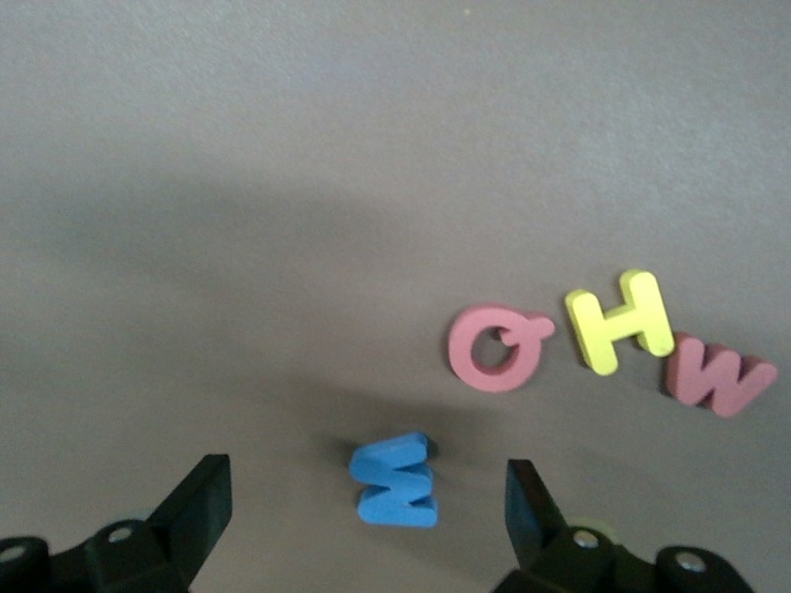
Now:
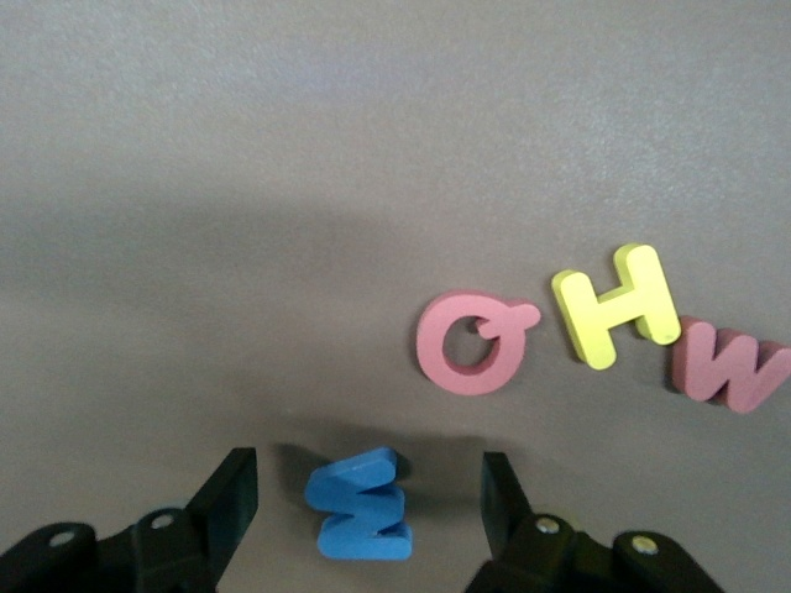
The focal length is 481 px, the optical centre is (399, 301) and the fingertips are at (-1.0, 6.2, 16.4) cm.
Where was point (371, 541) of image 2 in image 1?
[403, 510]
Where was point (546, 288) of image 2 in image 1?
[560, 304]
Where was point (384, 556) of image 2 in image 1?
[415, 523]
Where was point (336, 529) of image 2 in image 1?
[374, 499]
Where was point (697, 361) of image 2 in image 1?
[688, 371]
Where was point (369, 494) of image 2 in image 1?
[403, 471]
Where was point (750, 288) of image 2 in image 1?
[737, 310]
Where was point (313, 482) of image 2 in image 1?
[355, 459]
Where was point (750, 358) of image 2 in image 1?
[734, 371]
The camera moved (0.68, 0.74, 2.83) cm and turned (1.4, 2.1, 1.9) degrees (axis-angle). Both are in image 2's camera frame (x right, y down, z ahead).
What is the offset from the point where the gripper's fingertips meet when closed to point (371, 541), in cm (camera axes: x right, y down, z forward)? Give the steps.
Same point in image 1: (403, 510)
Lens distortion: small
With the camera's turn undone = (403, 510) rotated by (-1.4, -2.1, -1.9) degrees = (393, 524)
Parallax in x = 393 − 371 = 22 px
Pixels from centre = 393 − 399 = -6 px
Depth = (focal length × move right − pixels from centre × move ahead) ÷ parallax = (481 × 0.68 − (-6) × 2.83) ÷ 22 = (327.08 − (-16.98)) ÷ 22 = 344.06 ÷ 22 = 15.6 cm
Right of the camera = (x − centre x) × depth ÷ focal length = (371 − 399) × 15.6 ÷ 481 = -0.9 cm
Down from the camera = (y − centre y) × depth ÷ focal length = (541 − 301) × 15.6 ÷ 481 = 7.8 cm
Offset = (right, down, depth) − fingertips = (-0.9, 7.8, 15.6) − (-1.0, 6.2, 16.4) = (0.1, 1.6, -0.8) cm
Between the fingers? maybe
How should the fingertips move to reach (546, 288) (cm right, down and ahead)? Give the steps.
Same point in image 1: (560, 304)
Lens distortion: small
With the camera's turn undone = (560, 304) rotated by (-1.4, -2.1, -1.9) degrees = (541, 311)
Parallax in y = 311 − 288 = 23 px
Pixels from centre = 311 − 301 = 10 px
Depth = (focal length × move down − pixels from centre × move ahead) ÷ parallax = (481 × 0.74 − 10 × 2.83) ÷ 23 = (355.94 − 28.3) ÷ 23 = 327.64 ÷ 23 = 14.2 cm
Right of the camera = (x − centre x) × depth ÷ focal length = (546 − 399) × 14.2 ÷ 481 = 4.3 cm
Down from the camera = (y − centre y) × depth ÷ focal length = (288 − 301) × 14.2 ÷ 481 = -0.4 cm
Offset = (right, down, depth) − fingertips = (4.3, -0.4, 14.2) − (-1.0, 6.2, 16.4) = (5.3, -6.6, -2.2) cm
Between the fingers? no
